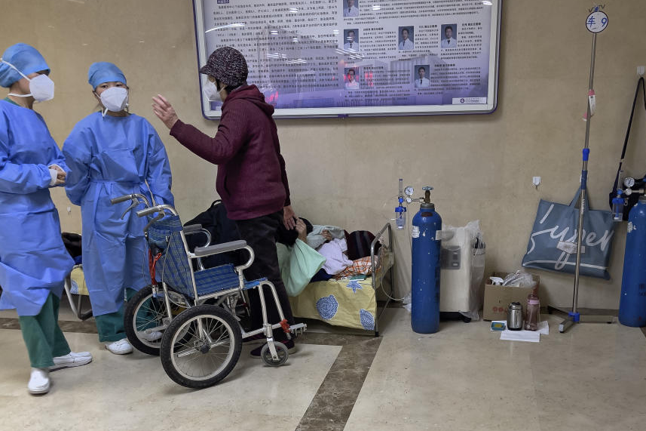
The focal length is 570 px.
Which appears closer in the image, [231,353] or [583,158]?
[231,353]

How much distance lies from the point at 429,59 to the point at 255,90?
120 centimetres

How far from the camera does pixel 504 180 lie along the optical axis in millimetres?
3583

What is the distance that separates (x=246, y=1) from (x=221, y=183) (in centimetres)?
137

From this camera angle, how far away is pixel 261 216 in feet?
9.48

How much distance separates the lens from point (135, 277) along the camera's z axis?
304 cm

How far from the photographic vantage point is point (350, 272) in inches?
131

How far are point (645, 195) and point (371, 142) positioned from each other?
5.22 ft

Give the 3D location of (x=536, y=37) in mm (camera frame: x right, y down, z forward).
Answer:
(1249, -1042, 3393)

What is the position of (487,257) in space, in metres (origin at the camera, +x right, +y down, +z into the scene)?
(1.06, 0.27, 3.72)

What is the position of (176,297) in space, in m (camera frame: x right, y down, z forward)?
(-0.71, 0.40, 2.74)

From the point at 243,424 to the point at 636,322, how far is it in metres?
2.36

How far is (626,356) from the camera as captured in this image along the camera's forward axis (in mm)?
2919

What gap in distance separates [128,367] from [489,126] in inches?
98.5

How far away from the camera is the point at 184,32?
375 centimetres

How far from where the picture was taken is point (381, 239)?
3721 mm

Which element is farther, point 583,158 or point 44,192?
point 583,158

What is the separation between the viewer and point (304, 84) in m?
3.65

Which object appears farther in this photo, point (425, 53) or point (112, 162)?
point (425, 53)

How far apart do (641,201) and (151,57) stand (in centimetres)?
315

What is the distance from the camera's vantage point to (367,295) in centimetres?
317
